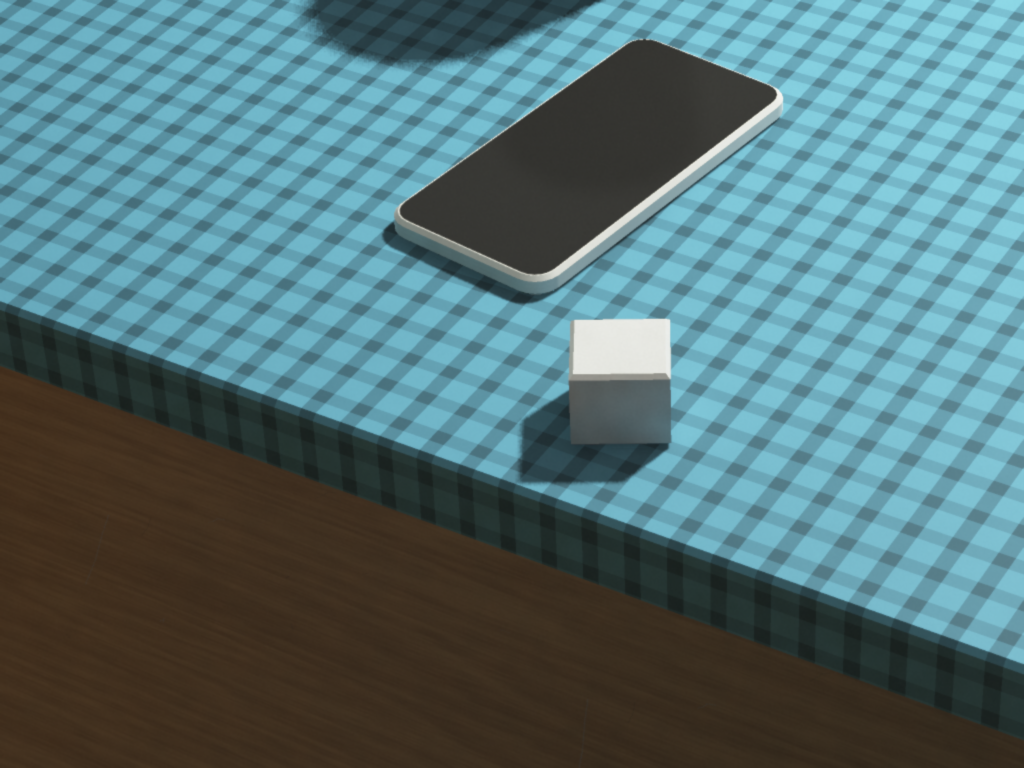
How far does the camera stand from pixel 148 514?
2019 mm

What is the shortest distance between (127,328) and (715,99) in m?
0.23

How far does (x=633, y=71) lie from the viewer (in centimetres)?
114.9

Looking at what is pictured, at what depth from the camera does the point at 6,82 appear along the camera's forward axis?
117.6 centimetres

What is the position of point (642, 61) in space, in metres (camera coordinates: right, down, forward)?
(0.048, -0.119, 1.154)

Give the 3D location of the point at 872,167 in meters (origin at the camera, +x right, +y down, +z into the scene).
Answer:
(0.128, -0.077, 1.108)

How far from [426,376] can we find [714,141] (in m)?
0.16

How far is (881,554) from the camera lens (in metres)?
0.95

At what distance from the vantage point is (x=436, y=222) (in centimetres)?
107.8

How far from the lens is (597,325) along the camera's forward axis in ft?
3.26

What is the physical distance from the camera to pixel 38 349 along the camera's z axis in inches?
42.01

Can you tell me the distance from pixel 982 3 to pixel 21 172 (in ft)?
1.21

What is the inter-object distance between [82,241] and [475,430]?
0.18 meters

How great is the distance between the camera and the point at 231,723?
186.4 cm

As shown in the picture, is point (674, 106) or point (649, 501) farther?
point (674, 106)

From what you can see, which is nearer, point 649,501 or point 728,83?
point 649,501
